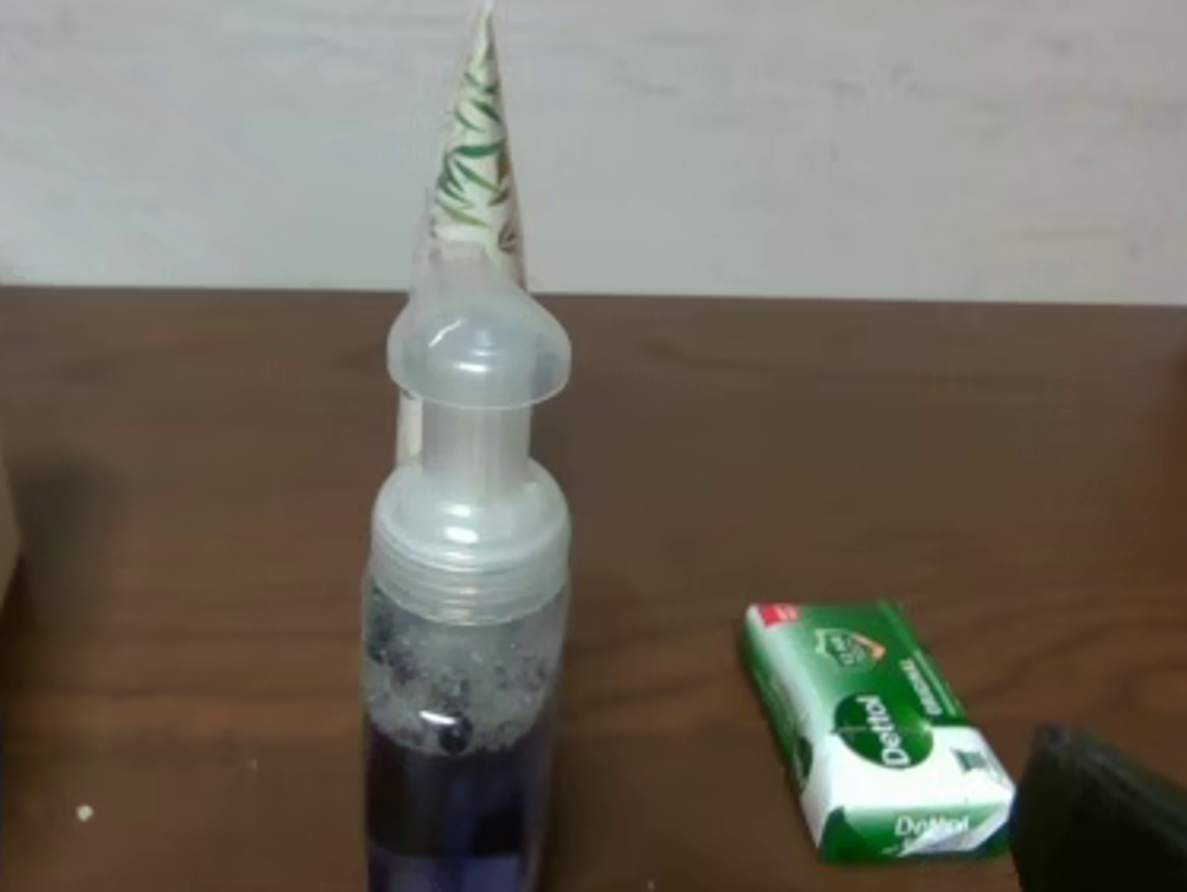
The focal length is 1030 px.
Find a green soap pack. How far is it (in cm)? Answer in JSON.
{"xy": [902, 782], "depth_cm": 28.1}
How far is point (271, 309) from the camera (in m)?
0.586
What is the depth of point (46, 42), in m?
0.522
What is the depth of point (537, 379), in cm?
17.3
